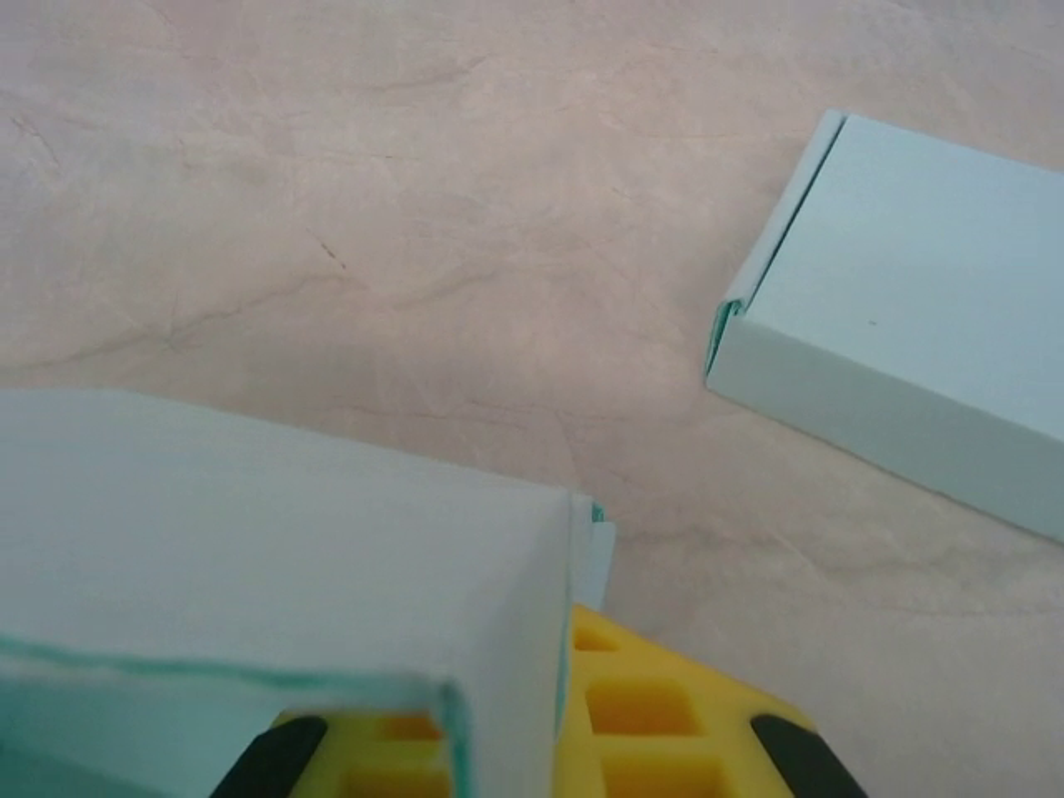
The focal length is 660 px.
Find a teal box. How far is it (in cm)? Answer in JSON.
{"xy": [888, 323], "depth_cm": 18.1}
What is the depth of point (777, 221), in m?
0.202
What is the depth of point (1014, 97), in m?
0.289
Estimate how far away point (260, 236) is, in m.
0.266
